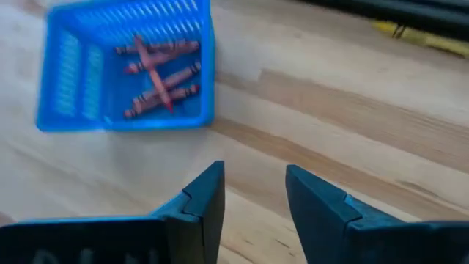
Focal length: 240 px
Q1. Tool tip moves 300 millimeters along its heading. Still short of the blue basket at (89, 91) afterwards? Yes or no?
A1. No

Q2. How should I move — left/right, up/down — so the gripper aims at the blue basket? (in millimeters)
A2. Translate 161 millimeters left and 11 millimeters up.

